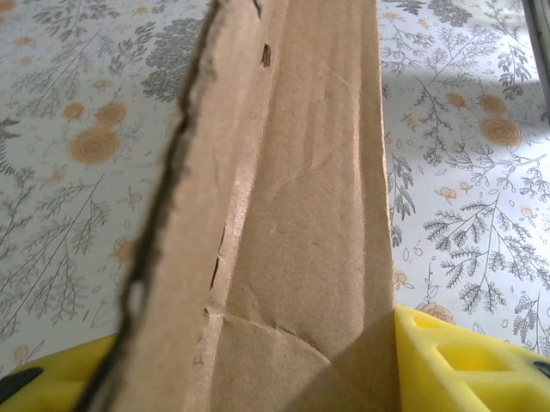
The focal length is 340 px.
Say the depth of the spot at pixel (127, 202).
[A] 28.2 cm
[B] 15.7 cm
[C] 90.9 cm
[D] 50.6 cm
[A] 28.2 cm
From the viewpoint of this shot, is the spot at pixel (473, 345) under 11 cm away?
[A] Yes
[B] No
[A] Yes
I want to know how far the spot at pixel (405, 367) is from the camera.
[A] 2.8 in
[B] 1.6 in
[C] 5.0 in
[A] 2.8 in
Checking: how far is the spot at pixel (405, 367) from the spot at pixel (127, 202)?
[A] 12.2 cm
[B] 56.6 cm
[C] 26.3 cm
[C] 26.3 cm
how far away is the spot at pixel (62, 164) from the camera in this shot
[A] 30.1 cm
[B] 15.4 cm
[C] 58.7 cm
[A] 30.1 cm
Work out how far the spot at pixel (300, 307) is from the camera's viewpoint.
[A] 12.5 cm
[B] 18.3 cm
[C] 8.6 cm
[C] 8.6 cm
